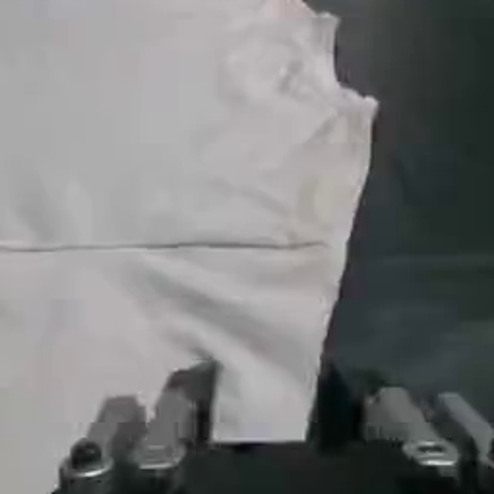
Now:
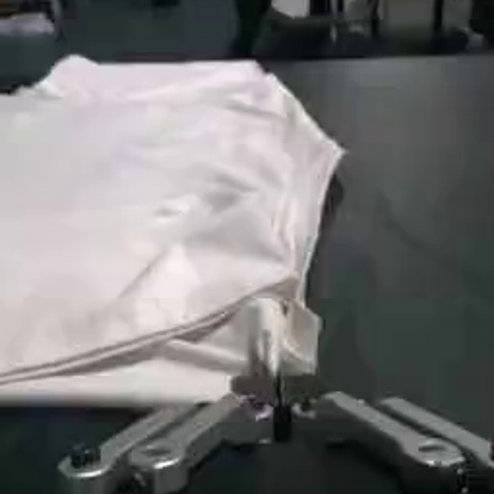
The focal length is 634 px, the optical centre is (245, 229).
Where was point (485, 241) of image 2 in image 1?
[477, 129]
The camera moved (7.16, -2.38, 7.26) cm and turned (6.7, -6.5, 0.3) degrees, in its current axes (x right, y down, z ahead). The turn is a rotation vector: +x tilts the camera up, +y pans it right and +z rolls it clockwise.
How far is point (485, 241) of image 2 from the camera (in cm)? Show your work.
In image 1: (477, 129)
Lens distortion: small
Corrected for the turn = (477, 129) rotated by (-6.7, 6.5, -0.3) degrees = (559, 199)
Parallax in x = 559 - 485 = 74 px
Pixels from centre = 559 - 245 = 314 px
Depth = (focal length * move right - pixels from centre * move ahead) / parallax = (634 * 7.16 - 314 * 7.26) / 74 = (4539.44 - 2279.64) / 74 = 2259.8 / 74 = 30.5 cm
